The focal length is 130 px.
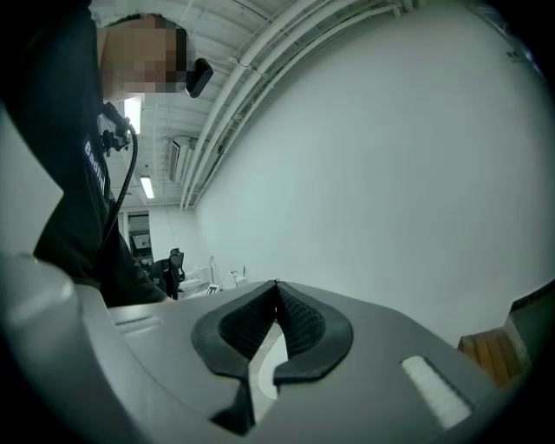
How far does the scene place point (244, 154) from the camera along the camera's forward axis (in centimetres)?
149.2

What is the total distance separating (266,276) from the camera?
138.7 cm

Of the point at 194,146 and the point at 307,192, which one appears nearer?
the point at 307,192

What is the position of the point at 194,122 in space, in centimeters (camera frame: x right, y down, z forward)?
(-115.0, -132.9, 138.4)

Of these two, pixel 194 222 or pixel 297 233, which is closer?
pixel 297 233

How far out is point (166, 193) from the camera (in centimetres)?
295.3

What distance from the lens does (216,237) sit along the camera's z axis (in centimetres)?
239.6

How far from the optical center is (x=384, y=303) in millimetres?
587

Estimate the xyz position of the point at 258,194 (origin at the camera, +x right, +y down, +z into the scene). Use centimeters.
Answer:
(-20.4, -25.8, 135.8)

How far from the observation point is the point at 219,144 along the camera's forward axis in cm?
167.0

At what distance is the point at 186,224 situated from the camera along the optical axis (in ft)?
11.49

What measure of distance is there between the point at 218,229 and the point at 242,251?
830 mm

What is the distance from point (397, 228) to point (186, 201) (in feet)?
13.85

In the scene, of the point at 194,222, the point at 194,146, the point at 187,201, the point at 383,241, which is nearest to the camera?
the point at 383,241

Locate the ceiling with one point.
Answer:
[259, 62]

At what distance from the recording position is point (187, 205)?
342.4 cm

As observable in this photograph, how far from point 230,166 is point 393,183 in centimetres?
188.2

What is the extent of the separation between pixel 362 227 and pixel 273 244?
2.649 ft
